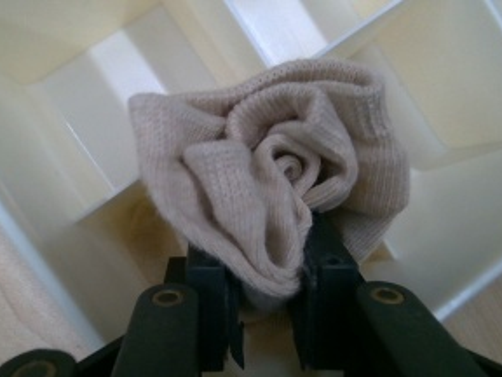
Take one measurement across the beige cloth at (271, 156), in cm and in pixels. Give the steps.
Actual size ≈ 4.5 cm
Endpoints: (254, 78), (299, 287)
Size in the image = √((299 - 254)² + (287 - 78)²) = 214 px
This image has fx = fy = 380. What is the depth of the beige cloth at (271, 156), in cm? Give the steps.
Distance = focal length × actual size / size in the image = 380 × 4.5 / 214 = 8.0 cm
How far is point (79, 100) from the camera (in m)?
0.139
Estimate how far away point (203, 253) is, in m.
0.079
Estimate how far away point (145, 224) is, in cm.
13.9
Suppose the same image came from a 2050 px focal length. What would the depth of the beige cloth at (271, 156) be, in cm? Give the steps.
Distance = focal length × actual size / size in the image = 2050 × 4.5 / 214 = 43.1 cm
